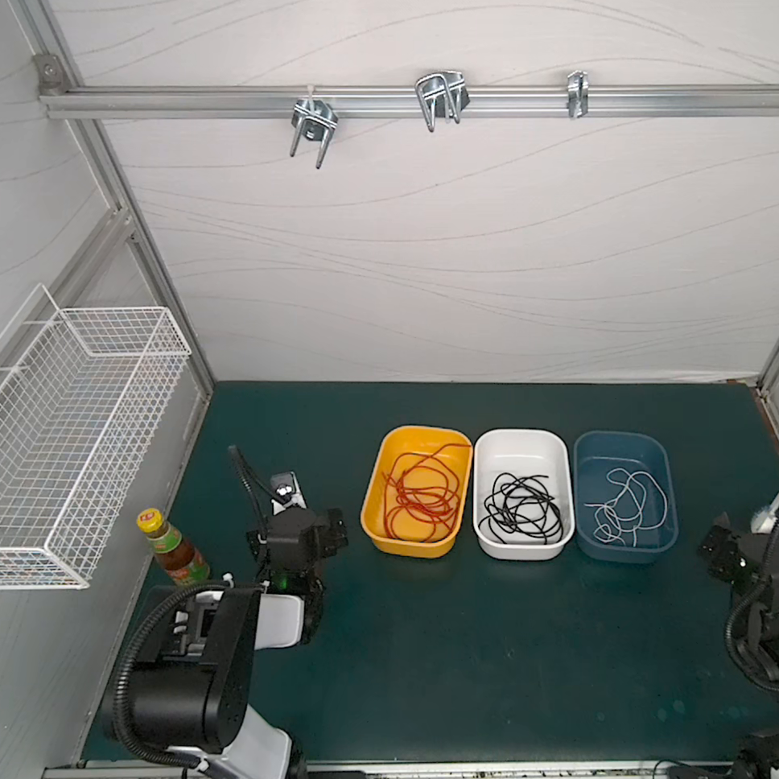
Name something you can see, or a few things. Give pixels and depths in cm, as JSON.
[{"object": "red cable", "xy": [424, 496], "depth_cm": 105.6}, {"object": "black cable", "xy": [517, 504], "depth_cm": 102.4}, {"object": "sauce bottle yellow cap", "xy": [177, 558], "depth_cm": 85.6}, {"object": "blue plastic tray", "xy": [626, 490], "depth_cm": 104.3}, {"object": "yellow plastic tray", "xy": [414, 493], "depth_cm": 101.6}, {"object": "white plastic tray", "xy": [524, 478], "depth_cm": 106.8}]
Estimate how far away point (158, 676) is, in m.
0.463
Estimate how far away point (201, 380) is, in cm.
122.1
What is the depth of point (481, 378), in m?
1.276
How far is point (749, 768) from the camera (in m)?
0.666
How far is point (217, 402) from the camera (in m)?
1.232
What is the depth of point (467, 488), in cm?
99.6
